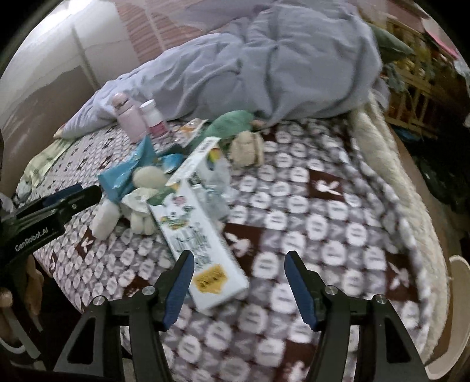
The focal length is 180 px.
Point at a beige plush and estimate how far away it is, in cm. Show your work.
Pixel: (247, 147)
Endpoints: (229, 148), (263, 148)
Span in pixels = 263 - 229 = 34 px
True span: about 5.0 cm
Depth = focal length * true span / span in pixels = 180 * 5.0 / 34 = 26.5 cm
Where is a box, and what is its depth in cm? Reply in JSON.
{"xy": [197, 159], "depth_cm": 23.7}
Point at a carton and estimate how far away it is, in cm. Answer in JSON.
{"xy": [199, 235], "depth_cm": 14.9}
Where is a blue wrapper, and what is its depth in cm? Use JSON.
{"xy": [129, 173], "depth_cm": 25.1}
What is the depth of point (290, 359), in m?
0.109
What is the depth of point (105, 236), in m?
0.240
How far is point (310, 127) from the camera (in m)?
0.268
